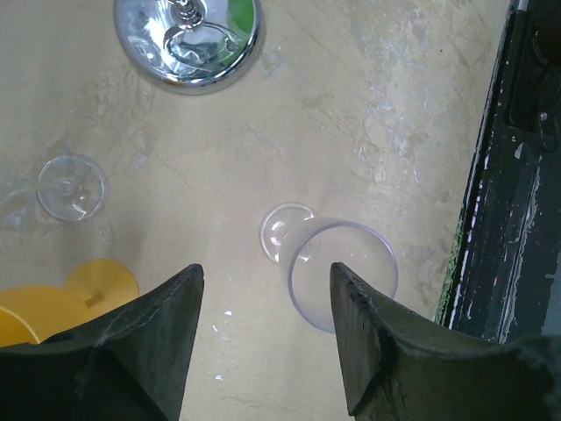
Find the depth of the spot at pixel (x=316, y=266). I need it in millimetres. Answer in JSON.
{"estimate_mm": 373}
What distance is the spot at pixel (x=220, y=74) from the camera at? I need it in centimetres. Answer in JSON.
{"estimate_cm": 34.1}
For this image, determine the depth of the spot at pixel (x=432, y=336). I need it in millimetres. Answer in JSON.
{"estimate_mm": 71}
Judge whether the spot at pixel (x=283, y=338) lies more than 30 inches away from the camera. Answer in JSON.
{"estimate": false}
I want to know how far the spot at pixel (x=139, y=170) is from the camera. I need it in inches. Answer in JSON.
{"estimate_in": 13.8}
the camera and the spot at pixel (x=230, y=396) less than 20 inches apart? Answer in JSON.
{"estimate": true}
